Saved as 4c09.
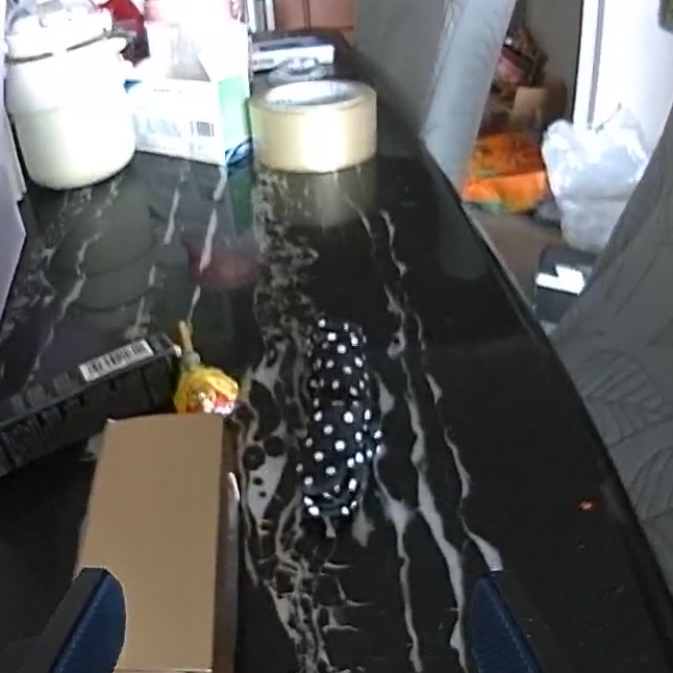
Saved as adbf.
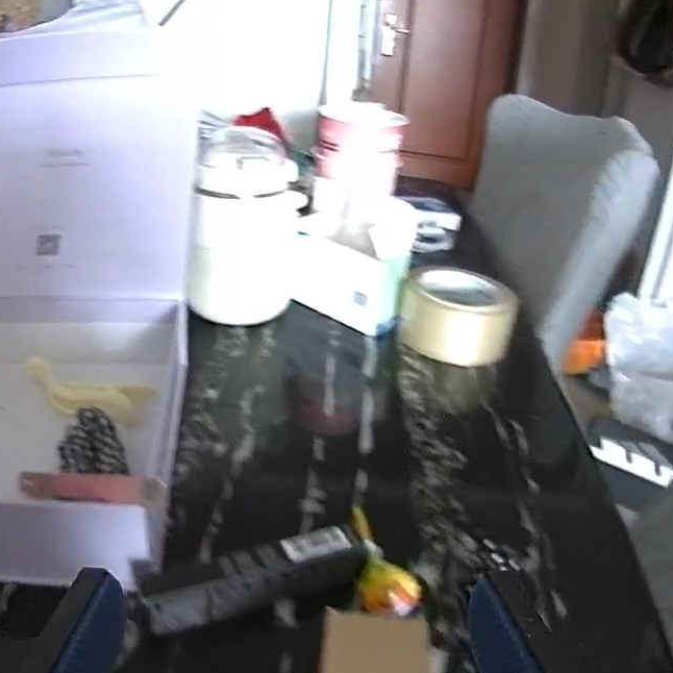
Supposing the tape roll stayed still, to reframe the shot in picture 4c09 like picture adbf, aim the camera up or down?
up
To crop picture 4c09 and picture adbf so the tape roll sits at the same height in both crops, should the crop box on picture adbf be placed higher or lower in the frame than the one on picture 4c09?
lower
